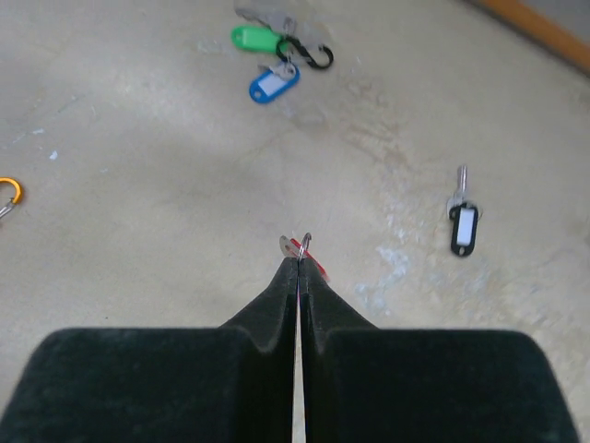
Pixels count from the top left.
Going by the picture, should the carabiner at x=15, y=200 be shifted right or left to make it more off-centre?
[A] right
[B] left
[B] left
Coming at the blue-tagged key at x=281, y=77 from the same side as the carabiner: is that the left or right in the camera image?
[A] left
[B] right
[A] left
